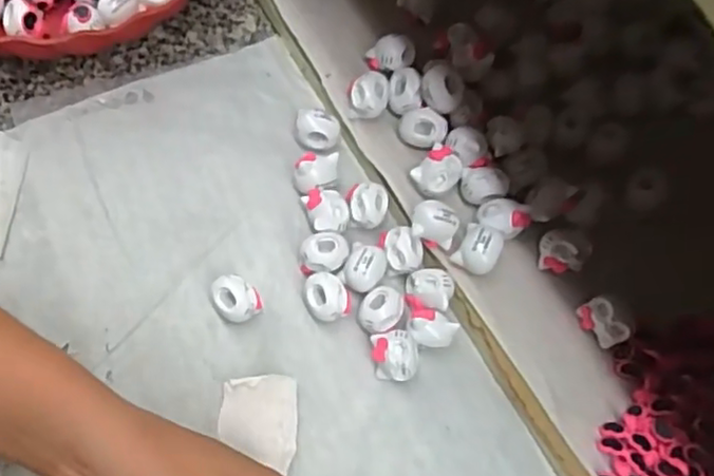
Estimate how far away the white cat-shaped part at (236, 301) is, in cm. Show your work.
Endpoints: (210, 298), (261, 298)
Actual span ≈ 2.6 cm
Span in the image = 261 - 210 = 51 px
Focal length ≈ 690 px
Distance = focal length × actual span / span in the image = 690 × 2.6 / 51 = 35.2 cm
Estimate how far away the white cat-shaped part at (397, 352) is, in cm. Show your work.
Endpoints: (396, 329), (395, 381)
Actual span ≈ 2.7 cm
Span in the image = √((396 - 395)² + (381 - 329)²) = 52 px
Distance = focal length × actual span / span in the image = 690 × 2.7 / 52 = 35.8 cm
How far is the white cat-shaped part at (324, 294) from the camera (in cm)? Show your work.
Endpoints: (327, 272), (327, 322)
Actual span ≈ 2.6 cm
Span in the image = 322 - 272 = 50 px
Distance = focal length × actual span / span in the image = 690 × 2.6 / 50 = 35.9 cm
